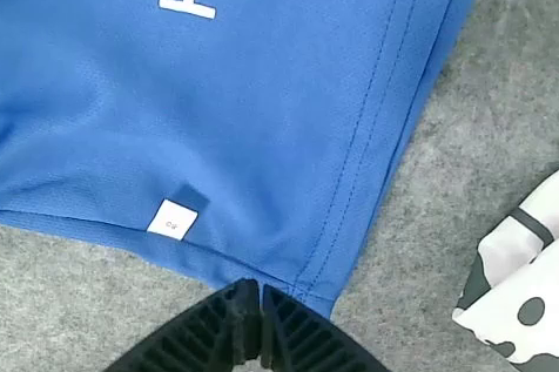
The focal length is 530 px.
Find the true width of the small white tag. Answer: Something like 14mm.
